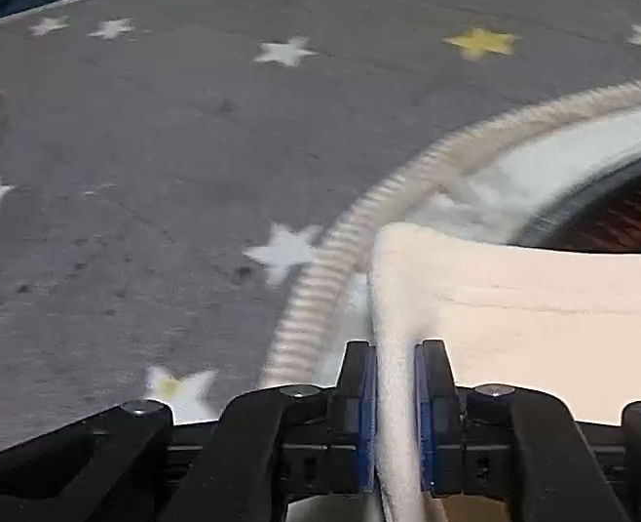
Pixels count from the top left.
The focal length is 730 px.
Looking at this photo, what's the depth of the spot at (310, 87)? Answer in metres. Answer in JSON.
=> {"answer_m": 0.275}
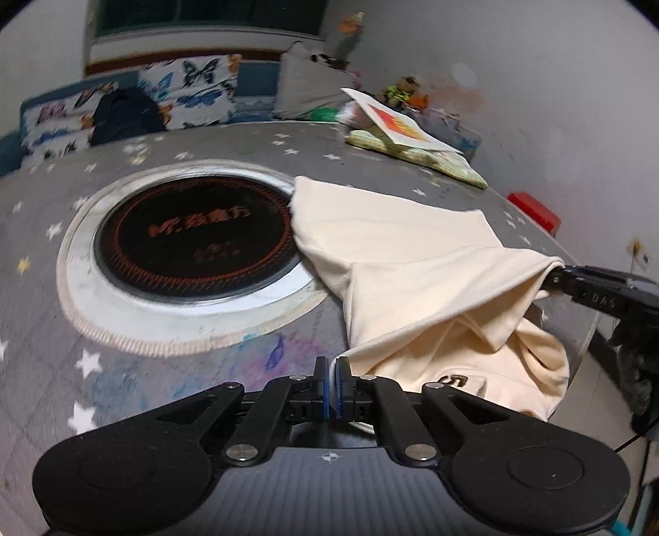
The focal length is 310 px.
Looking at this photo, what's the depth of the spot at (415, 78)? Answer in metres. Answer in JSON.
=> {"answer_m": 1.685}
